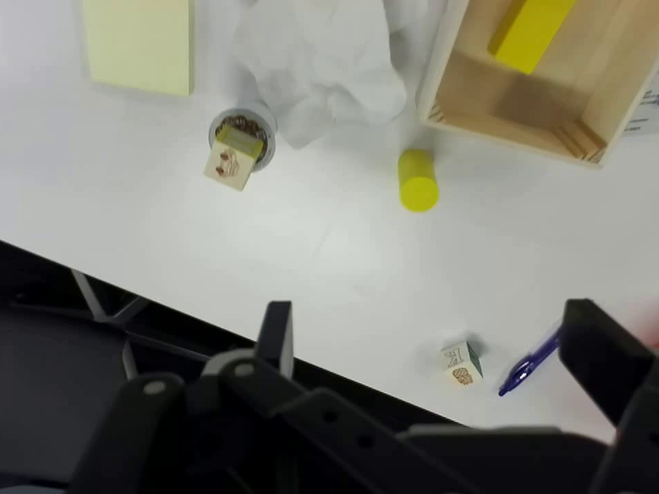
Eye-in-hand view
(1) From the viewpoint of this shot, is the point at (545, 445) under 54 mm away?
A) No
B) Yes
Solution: A)
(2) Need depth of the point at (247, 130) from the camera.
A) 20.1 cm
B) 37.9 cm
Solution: B)
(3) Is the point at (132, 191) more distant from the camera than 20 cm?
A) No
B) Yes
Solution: B)
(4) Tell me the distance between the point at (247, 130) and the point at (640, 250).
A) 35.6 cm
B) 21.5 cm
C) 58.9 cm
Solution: A)
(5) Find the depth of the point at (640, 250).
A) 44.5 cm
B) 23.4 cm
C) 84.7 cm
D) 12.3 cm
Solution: A)
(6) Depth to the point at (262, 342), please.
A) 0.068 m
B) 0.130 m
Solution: B)
